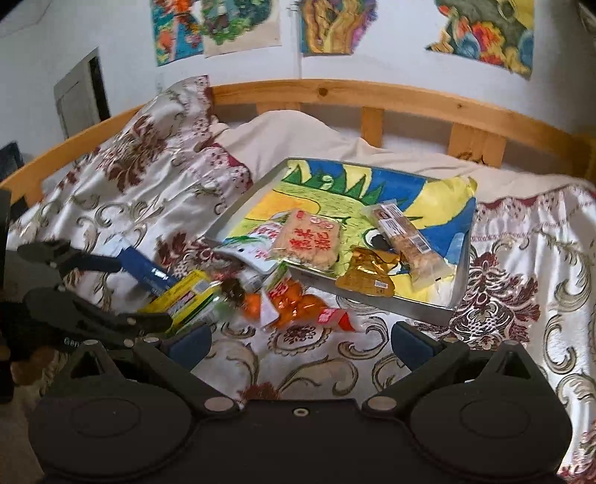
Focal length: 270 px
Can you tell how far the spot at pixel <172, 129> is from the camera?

Depth: 21.1 inches.

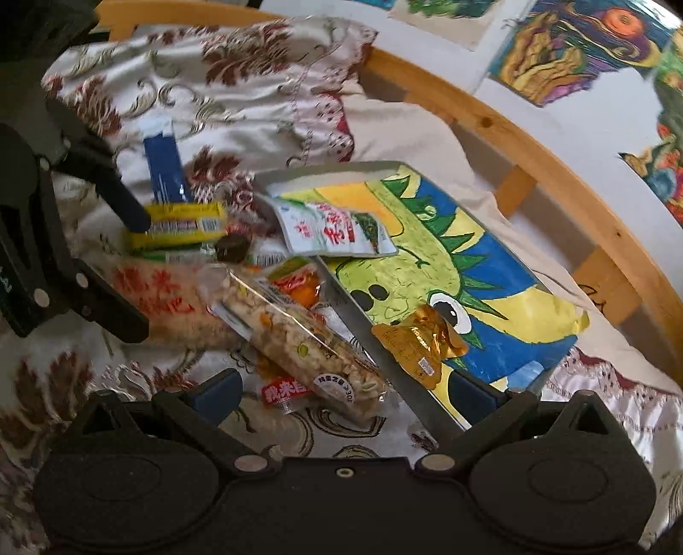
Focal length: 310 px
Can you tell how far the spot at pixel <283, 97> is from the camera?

Depth: 17.6 inches.

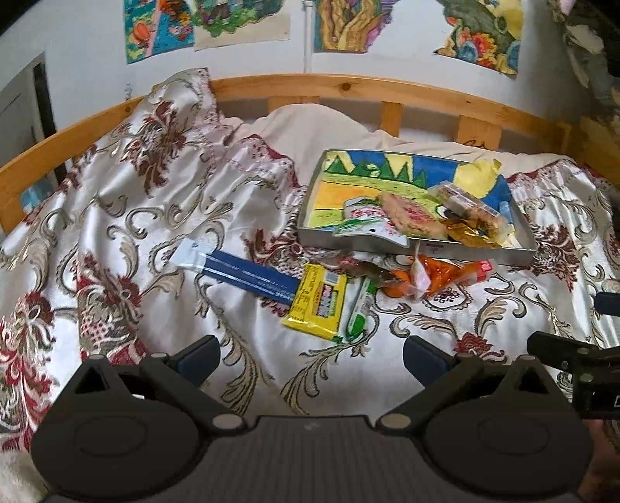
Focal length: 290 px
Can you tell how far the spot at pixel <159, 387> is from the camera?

Depth: 2.8 inches.

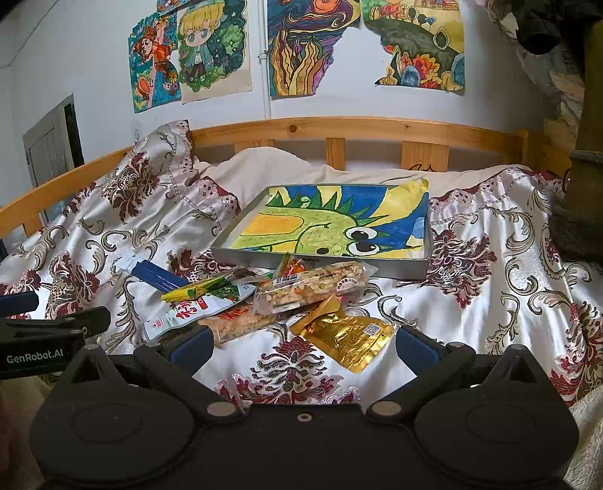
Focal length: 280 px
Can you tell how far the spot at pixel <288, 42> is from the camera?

Depth: 23.4 inches.

